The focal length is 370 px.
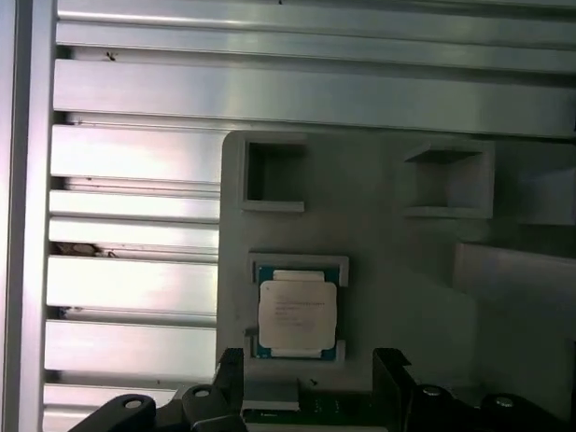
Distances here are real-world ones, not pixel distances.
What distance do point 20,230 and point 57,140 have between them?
2.37 inches

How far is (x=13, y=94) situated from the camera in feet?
0.725

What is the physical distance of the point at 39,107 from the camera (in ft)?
0.728

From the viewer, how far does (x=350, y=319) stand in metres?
0.220

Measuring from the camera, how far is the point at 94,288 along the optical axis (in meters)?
0.224

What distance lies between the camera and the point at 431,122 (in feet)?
0.740

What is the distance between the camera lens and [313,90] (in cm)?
22.4

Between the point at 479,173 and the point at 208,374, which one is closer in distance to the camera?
the point at 479,173

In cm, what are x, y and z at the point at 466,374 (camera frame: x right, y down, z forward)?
(10.8, 9.6, 22.2)

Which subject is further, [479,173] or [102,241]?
[102,241]

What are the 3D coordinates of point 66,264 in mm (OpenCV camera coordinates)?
(-135, 30, 224)

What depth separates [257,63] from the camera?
0.740 feet

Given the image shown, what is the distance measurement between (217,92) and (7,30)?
13.1 centimetres

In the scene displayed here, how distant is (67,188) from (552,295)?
0.846 ft

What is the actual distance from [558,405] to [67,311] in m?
0.308

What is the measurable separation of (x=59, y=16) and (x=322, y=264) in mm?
217

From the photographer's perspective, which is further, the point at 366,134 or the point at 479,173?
the point at 366,134

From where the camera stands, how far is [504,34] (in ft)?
0.742

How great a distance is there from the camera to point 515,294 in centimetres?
16.7

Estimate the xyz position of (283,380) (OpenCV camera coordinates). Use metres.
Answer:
(-0.003, 0.098, 0.218)

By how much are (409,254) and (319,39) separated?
14.1cm
